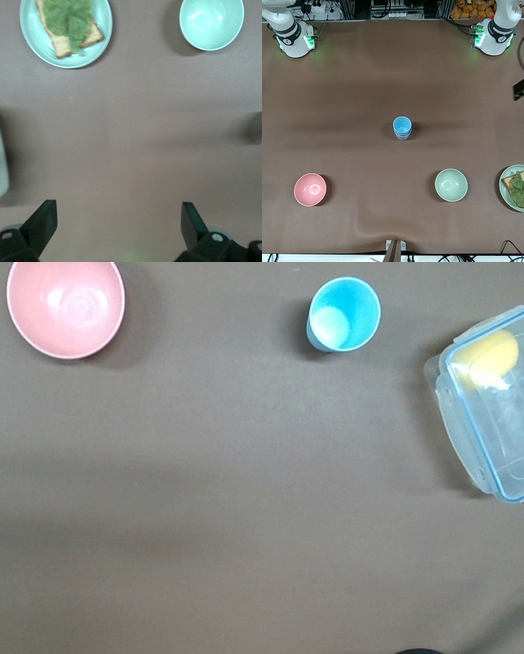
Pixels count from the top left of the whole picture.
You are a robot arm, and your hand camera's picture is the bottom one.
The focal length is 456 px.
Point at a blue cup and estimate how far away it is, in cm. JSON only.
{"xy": [342, 315], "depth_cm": 56.0}
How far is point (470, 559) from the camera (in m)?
0.619
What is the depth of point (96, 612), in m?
0.636
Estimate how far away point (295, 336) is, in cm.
56.9
